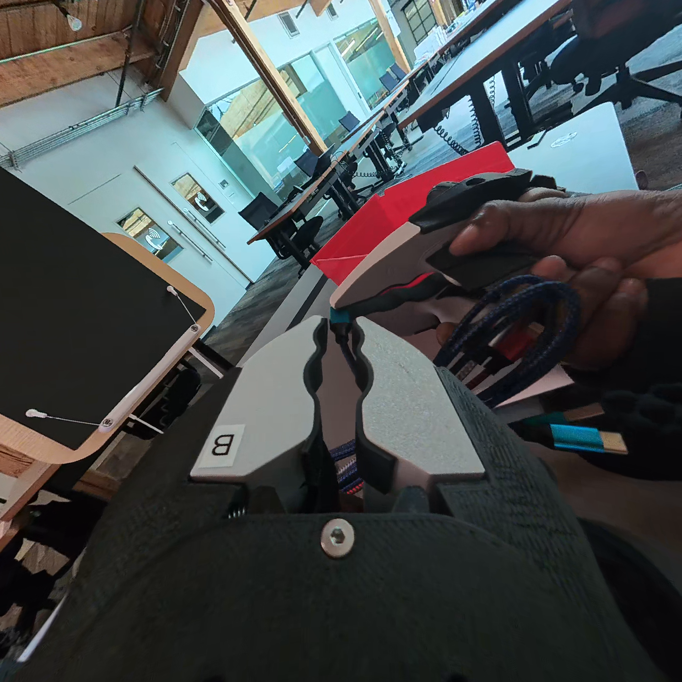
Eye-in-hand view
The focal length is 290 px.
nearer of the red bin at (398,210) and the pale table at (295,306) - The red bin
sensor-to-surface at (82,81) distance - 3.9 m
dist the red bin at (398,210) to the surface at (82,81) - 5.9 m
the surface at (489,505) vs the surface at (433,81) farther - The surface at (433,81)
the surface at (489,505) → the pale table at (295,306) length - 0.7 m
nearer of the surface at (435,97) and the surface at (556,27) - The surface at (435,97)
